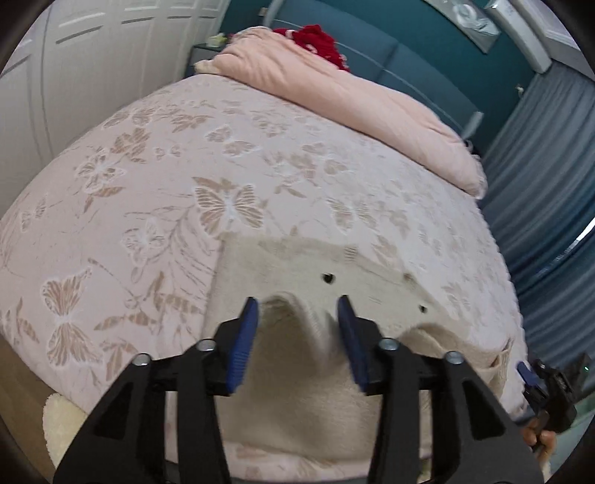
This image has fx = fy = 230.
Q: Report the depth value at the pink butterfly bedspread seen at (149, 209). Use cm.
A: 29.1 centimeters
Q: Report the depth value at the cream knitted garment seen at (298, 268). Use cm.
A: 33.5 centimeters
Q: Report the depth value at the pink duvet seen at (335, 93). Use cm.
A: 76.2 centimeters
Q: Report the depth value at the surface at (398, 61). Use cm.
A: 119.3 centimeters
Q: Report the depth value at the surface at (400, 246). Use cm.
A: 49.9 centimeters
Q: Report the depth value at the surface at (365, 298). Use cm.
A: 35.4 centimeters
